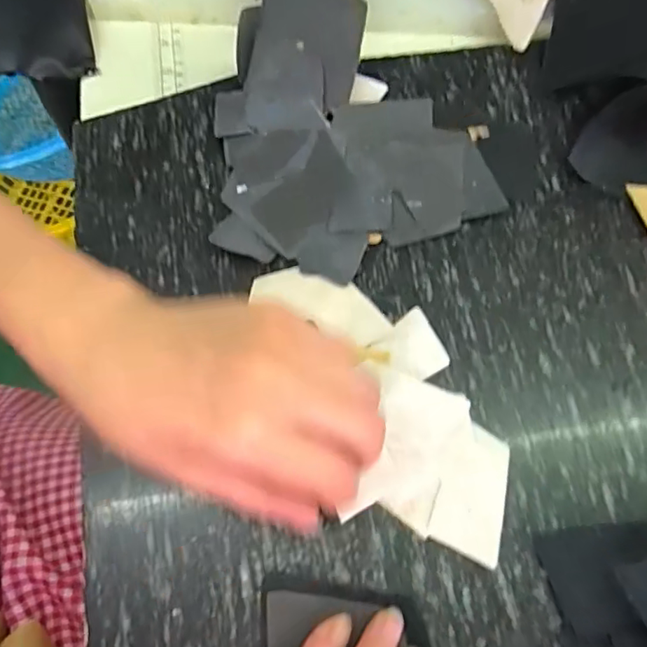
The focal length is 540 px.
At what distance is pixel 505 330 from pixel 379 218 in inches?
3.70

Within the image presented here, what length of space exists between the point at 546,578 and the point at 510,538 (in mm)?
23

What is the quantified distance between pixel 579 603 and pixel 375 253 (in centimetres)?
20.1

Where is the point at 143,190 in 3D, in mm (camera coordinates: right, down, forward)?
(-105, -77, 328)

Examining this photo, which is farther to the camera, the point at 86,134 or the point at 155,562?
the point at 86,134

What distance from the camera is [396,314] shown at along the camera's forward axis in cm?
29.7

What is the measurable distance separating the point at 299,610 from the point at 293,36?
310 millimetres

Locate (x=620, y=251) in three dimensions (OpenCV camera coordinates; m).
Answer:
(0.171, -0.041, 0.314)

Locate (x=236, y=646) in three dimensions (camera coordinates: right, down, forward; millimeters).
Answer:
(-38, 143, 232)

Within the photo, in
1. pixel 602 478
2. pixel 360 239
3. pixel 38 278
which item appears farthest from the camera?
pixel 360 239

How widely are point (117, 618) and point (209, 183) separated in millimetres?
235

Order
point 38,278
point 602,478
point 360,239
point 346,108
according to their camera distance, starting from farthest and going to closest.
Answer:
point 346,108 > point 360,239 > point 602,478 > point 38,278

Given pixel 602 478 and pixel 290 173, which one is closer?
pixel 602 478

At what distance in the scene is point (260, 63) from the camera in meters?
0.336

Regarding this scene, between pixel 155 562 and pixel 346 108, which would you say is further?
pixel 346 108

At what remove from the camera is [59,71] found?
0.376 metres

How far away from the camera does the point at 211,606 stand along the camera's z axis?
238mm

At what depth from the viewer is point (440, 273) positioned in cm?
30.8

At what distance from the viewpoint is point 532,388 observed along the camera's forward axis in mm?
282

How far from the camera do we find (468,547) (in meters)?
0.245

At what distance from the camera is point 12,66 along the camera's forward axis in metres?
0.365

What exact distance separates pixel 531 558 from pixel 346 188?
21.8 centimetres

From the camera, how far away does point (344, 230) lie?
0.311 meters
